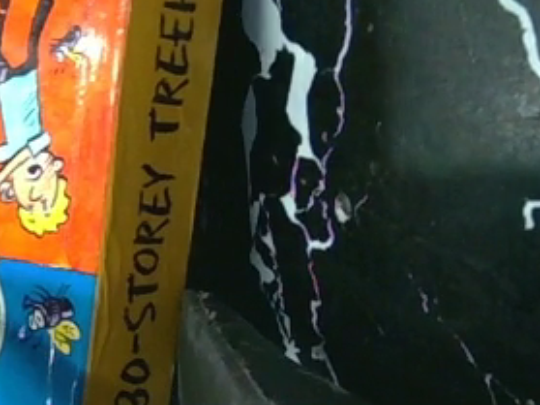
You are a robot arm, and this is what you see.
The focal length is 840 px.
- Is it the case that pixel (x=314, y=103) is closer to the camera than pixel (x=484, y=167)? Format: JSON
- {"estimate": false}
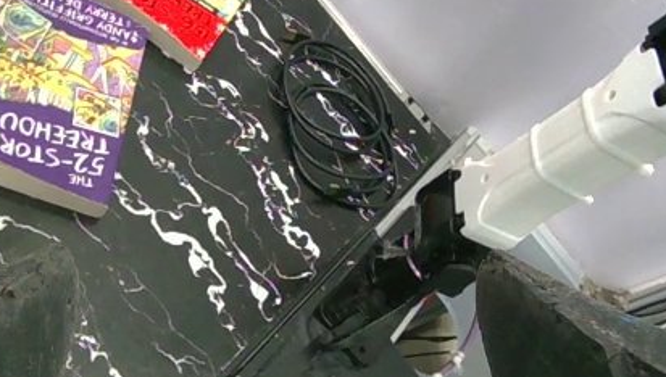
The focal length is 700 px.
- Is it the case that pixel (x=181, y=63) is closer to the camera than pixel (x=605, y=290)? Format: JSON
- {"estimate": true}
